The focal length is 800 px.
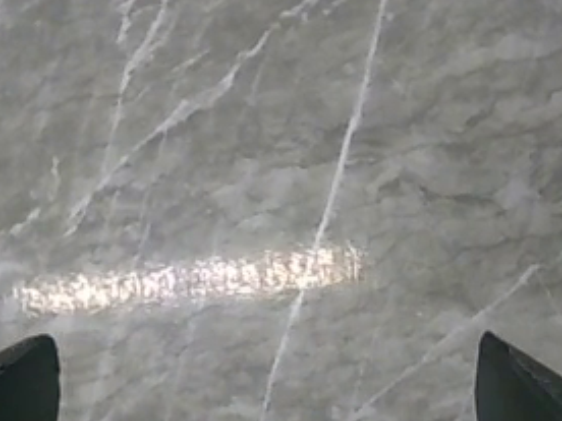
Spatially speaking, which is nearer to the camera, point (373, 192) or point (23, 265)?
point (373, 192)

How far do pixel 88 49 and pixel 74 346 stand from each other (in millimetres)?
134

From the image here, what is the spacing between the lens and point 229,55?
0.347 m

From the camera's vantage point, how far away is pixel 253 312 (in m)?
0.326

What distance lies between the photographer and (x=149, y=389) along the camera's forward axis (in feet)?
1.098

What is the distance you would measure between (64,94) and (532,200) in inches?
8.28

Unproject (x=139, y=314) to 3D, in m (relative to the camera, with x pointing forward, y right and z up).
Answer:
(0.341, -0.060, -0.045)

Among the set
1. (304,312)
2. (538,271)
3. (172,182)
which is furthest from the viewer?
(172,182)

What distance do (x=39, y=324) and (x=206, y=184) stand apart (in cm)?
9.9

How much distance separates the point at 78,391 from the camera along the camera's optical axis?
13.56 inches

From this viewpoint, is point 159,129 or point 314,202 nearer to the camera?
point 314,202

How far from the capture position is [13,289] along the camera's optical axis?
1.187 feet

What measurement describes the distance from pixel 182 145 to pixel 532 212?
14.7cm

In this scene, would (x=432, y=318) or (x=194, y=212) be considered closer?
(x=432, y=318)

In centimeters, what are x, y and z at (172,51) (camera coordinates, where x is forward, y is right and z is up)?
(35.6, -4.8, 6.9)

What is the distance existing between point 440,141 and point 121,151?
0.456ft

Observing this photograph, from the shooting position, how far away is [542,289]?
0.295 meters

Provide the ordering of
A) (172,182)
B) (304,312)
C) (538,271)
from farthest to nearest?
(172,182) → (304,312) → (538,271)

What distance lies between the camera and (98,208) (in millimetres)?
355

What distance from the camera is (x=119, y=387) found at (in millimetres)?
339

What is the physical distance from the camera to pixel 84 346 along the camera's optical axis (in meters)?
0.347

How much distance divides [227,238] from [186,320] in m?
0.038

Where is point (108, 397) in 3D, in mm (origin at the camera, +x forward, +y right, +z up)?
(340, -74, -80)
